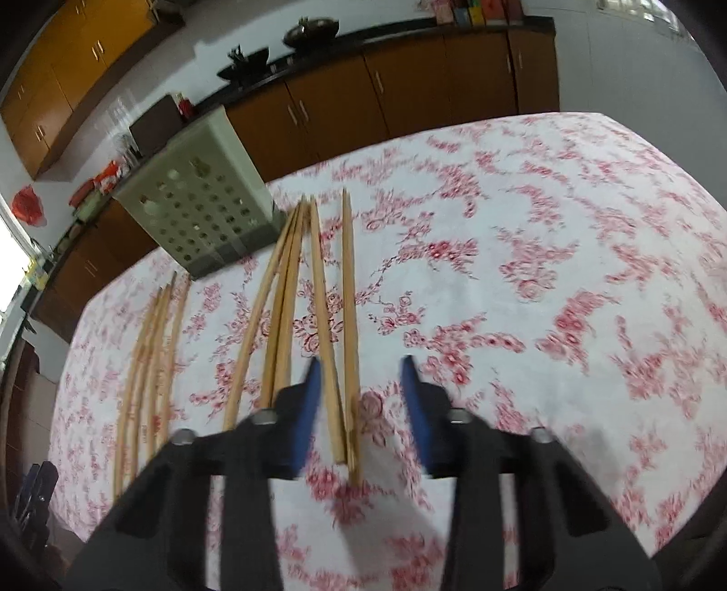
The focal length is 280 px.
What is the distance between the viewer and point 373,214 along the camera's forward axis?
9.90 inches

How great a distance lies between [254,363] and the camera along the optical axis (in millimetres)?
191

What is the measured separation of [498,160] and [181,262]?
1.216 feet

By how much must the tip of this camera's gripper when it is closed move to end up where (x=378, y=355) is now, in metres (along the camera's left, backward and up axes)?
(-0.009, -0.037, 0.001)

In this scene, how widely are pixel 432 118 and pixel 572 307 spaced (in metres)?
1.44

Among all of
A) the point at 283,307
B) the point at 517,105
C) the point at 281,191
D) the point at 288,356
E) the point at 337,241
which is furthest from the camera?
the point at 517,105

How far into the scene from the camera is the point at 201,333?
0.23 metres

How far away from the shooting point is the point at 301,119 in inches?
44.03

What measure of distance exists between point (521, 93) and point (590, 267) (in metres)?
1.62

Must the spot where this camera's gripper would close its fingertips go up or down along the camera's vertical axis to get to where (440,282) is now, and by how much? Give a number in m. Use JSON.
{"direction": "up", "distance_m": 0.046}

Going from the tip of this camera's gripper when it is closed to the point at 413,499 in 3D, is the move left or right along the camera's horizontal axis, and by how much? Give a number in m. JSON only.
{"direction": "right", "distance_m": 0.024}

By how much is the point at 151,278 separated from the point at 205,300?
0.612 feet

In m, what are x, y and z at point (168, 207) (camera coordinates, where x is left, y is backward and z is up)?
(0.184, -0.209, 0.085)

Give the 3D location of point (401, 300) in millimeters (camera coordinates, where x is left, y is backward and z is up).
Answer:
(-26, -184, -3)

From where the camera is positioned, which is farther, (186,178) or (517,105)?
(517,105)

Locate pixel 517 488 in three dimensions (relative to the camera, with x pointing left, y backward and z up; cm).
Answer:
(-4.5, -5.7, -5.5)

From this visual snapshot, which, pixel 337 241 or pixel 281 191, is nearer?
pixel 337 241

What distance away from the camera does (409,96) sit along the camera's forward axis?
1101 mm

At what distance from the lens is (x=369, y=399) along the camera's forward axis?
0.495 feet

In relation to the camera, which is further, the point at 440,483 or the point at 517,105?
the point at 517,105

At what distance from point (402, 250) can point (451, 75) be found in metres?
1.40

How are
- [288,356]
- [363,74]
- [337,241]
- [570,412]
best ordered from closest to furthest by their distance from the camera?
[570,412]
[288,356]
[337,241]
[363,74]

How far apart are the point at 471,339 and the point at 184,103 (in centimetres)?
203.9

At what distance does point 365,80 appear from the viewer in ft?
3.32

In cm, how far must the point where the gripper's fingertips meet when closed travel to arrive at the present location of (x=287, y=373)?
6.8

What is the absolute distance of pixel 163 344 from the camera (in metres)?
0.24

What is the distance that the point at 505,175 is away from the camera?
9.30 inches
